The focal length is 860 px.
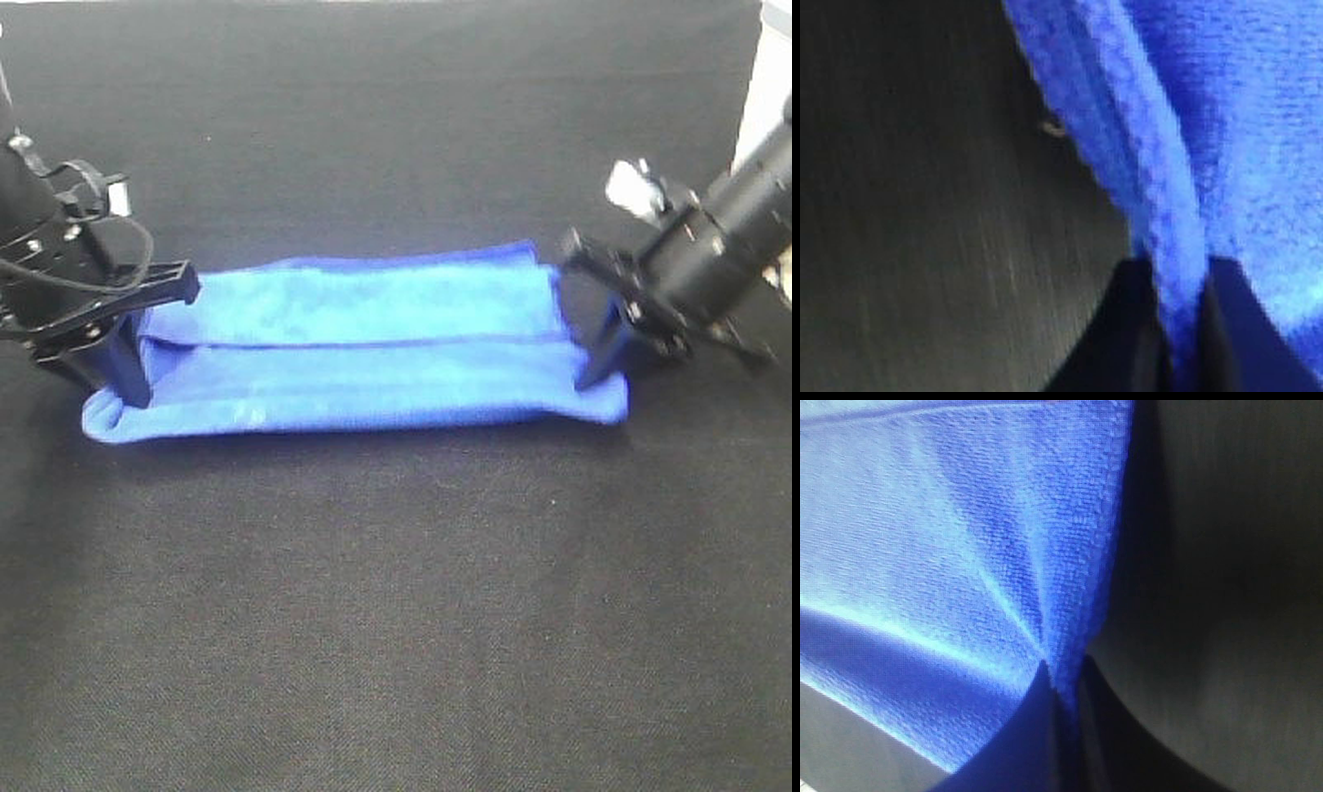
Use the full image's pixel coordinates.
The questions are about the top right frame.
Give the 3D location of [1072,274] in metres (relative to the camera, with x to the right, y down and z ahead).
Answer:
(0.002, 0.015, 0.164)

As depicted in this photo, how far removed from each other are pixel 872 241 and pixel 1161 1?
63 mm

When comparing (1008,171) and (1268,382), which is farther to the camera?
(1008,171)

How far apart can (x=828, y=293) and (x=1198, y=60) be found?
2.91 inches

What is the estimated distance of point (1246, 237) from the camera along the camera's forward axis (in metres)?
0.144

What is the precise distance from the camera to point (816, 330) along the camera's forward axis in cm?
15.8

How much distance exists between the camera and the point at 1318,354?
150mm

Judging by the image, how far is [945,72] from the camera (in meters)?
0.140

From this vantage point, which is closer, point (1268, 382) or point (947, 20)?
point (1268, 382)

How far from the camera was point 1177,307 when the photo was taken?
0.105 m

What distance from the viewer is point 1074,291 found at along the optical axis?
166 mm

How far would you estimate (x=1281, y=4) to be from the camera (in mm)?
138

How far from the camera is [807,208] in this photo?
14.7 cm

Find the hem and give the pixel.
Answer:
(1116,67)

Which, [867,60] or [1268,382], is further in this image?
[867,60]

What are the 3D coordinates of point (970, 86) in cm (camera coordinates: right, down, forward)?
(-1.5, -1.8, 14.2)

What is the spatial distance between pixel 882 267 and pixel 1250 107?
0.068m

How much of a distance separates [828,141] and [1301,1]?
80mm
